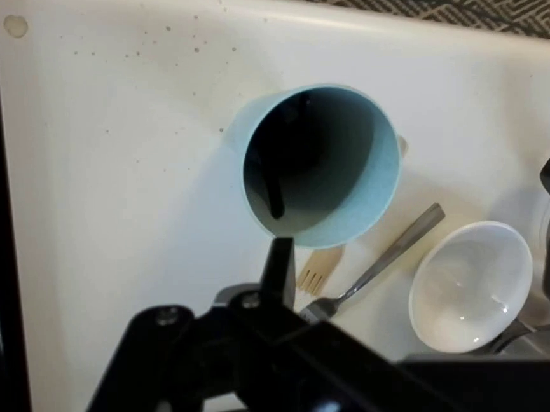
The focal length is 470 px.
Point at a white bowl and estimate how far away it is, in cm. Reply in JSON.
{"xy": [472, 287], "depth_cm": 46.2}
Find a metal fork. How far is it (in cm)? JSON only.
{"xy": [393, 247], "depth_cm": 41.8}
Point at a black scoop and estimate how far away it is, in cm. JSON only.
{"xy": [275, 196], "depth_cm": 31.9}
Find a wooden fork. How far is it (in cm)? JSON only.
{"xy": [320, 270], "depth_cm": 39.7}
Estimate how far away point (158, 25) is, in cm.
30.7
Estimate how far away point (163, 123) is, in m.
0.326
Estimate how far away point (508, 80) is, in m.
0.415
